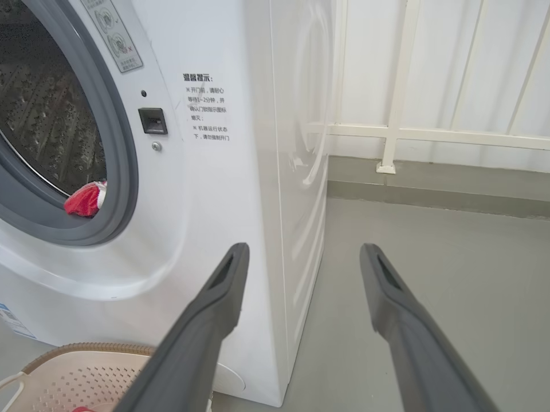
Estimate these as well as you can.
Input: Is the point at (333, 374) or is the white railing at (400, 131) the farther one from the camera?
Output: white railing at (400, 131)
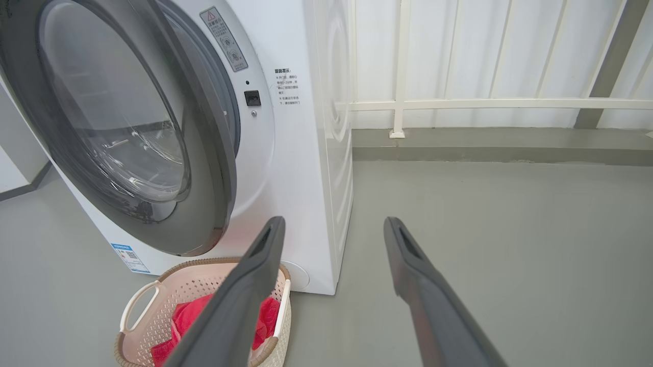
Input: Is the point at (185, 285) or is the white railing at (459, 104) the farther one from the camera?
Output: white railing at (459, 104)
